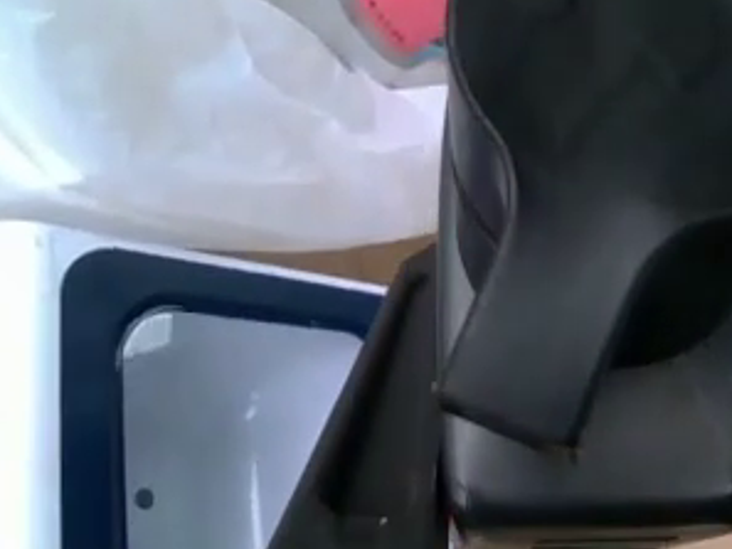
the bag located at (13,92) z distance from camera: 16.0 cm
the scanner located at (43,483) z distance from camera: 14.7 cm
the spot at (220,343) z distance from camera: 19.3 cm
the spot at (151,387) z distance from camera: 17.6 cm
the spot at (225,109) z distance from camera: 18.7 cm
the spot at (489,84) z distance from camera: 6.1 cm
